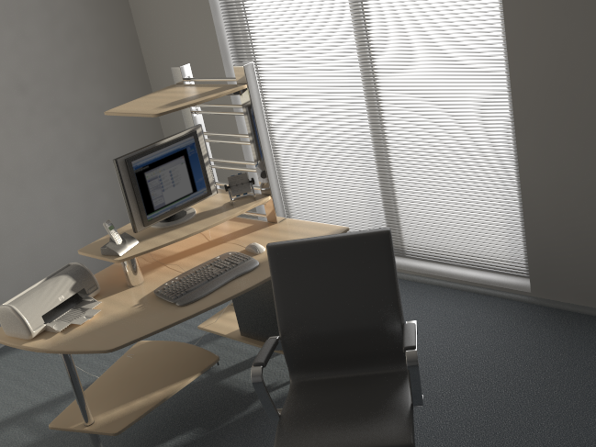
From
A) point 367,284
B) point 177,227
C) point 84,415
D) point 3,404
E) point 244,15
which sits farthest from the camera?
point 244,15

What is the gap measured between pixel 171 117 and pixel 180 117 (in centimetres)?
10

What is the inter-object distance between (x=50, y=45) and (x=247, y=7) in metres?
1.30

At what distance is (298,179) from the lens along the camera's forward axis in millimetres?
5340

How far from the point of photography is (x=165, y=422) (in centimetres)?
405

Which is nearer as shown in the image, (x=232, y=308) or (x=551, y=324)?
(x=551, y=324)

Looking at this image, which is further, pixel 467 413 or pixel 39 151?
pixel 39 151

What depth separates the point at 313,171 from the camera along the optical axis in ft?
17.1

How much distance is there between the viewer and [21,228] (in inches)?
204

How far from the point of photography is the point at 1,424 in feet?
14.2

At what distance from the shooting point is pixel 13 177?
510cm

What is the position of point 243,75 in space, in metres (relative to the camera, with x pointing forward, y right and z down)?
(3.92, -0.26, -0.71)

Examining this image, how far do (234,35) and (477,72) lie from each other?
5.88 feet

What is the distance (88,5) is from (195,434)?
298cm

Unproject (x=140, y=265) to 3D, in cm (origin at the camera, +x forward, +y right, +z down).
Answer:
(404, -78, 21)

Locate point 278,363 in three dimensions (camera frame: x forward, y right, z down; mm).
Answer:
(4354, -103, 743)

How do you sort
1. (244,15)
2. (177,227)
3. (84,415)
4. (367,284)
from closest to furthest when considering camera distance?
(367,284) → (84,415) → (177,227) → (244,15)

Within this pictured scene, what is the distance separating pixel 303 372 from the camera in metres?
3.25

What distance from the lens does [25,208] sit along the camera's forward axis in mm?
5187

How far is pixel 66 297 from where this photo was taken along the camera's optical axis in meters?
3.65

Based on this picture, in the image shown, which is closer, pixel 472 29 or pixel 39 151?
pixel 472 29

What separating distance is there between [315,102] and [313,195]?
66 cm

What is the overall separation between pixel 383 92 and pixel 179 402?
203 cm
